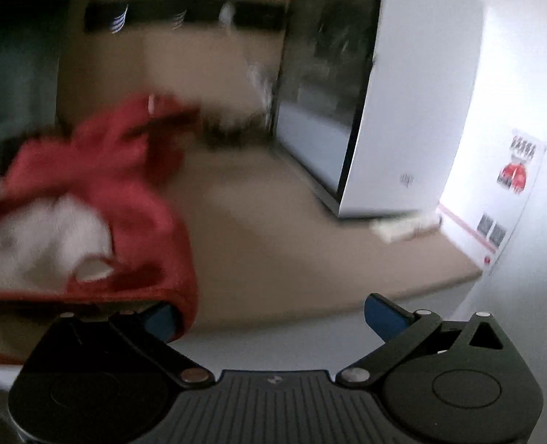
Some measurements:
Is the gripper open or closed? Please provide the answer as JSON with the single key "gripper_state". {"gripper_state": "open"}
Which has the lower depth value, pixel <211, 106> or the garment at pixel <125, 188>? The garment at pixel <125, 188>
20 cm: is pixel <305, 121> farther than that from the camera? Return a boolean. True
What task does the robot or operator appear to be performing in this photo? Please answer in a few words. Possibly handling red cloth
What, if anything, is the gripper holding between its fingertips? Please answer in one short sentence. The gripper does not appear to be holding anything between its fingertips.
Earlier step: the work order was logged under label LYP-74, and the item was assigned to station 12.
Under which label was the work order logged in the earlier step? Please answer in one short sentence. The work order was logged under label LYP-74.
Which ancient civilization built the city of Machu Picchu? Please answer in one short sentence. Machu Picchu was built by the Inca civilization.
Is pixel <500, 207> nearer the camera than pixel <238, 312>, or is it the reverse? Pixel <238, 312>
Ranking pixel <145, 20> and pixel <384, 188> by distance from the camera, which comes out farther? Pixel <145, 20>
